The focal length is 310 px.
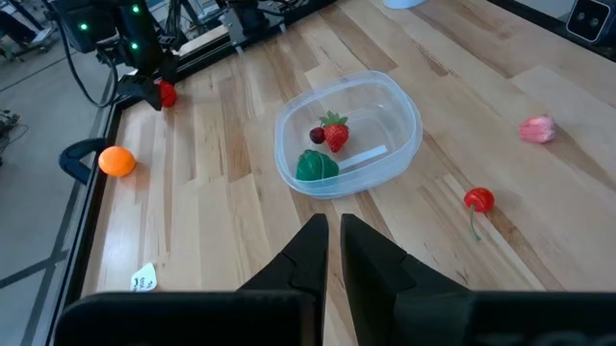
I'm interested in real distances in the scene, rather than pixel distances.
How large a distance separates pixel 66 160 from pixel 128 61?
0.769 feet

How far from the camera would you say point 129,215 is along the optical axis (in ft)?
1.558

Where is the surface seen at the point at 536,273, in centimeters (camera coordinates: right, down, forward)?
(18.7, 8.1, 25.5)

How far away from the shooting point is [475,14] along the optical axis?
482mm

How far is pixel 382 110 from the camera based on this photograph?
0.424m

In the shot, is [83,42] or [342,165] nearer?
[342,165]

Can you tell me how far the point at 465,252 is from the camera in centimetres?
28.4

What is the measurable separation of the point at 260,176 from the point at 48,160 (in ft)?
10.039

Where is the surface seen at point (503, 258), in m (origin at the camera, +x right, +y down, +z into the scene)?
(0.169, 0.072, 0.270)

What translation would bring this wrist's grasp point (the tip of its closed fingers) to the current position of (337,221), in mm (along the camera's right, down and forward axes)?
(20, 32, 239)

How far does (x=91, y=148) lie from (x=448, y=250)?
24.78 inches

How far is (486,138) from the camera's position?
345 millimetres

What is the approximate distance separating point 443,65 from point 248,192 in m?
0.325

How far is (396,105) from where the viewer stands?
410 mm

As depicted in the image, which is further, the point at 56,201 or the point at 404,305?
the point at 56,201

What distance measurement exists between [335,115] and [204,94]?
321mm

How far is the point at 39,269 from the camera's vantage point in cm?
184.6

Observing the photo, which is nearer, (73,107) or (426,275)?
(426,275)

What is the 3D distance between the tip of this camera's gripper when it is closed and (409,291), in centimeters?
5.3

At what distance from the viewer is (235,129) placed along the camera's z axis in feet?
1.688

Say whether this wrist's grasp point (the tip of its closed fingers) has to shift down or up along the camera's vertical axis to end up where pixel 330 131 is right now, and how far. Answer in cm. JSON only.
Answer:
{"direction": "up", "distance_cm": 7.5}

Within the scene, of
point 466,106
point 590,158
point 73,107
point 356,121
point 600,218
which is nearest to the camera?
point 600,218

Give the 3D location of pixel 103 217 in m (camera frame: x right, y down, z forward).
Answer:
(-0.330, 0.067, 0.493)

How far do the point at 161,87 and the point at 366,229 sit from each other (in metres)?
0.621

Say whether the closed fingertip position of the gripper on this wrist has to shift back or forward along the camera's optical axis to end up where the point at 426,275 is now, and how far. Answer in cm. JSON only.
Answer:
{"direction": "back", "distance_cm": 4.5}

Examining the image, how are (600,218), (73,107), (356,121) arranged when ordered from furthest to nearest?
(73,107) > (356,121) > (600,218)

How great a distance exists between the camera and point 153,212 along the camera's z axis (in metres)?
0.459
